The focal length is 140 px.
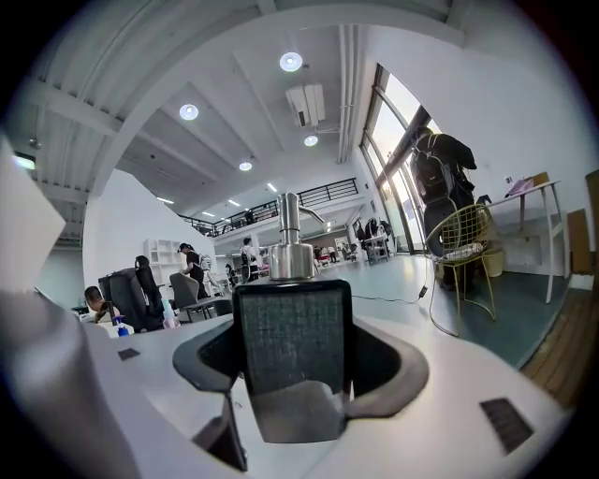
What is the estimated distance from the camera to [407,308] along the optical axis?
42.30 inches

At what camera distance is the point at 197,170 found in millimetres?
5378

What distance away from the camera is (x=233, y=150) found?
208.74 inches

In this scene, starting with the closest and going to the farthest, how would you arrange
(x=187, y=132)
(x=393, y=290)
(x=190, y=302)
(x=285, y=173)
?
(x=190, y=302)
(x=393, y=290)
(x=187, y=132)
(x=285, y=173)

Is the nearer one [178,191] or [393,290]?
[393,290]

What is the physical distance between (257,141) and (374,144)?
464.1 cm

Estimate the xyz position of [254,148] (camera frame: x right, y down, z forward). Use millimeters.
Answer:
(-2002, -4372, 5397)

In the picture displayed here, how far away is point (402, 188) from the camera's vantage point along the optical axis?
3.108 metres

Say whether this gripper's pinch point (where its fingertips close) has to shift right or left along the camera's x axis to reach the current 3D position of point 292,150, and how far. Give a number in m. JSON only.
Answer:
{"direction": "left", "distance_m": 0.303}

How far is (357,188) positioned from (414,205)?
3.296 meters

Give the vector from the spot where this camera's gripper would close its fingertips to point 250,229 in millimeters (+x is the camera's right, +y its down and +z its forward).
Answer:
(-2288, -844, 6323)

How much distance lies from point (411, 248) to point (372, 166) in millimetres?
3105

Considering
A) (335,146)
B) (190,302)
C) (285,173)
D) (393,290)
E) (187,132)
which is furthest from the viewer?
(285,173)

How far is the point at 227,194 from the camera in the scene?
6957mm

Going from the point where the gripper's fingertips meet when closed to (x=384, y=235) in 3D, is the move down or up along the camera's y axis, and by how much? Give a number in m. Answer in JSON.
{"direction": "up", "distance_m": 0.390}

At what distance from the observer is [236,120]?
3865 mm

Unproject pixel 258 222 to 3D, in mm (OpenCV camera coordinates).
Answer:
(-1872, -1126, 6367)

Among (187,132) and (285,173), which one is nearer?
(187,132)

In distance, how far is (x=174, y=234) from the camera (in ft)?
10.874

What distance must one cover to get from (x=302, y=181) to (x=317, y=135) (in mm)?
2222

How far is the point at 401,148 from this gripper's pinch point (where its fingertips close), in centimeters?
403.1

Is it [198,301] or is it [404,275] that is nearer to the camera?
[198,301]

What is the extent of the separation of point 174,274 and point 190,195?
7654mm

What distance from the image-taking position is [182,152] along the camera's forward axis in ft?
13.966

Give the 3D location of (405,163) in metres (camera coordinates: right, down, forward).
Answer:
(2.546, -1.995, 2.625)

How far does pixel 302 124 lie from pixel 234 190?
194.25 inches

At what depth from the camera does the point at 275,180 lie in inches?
259.04
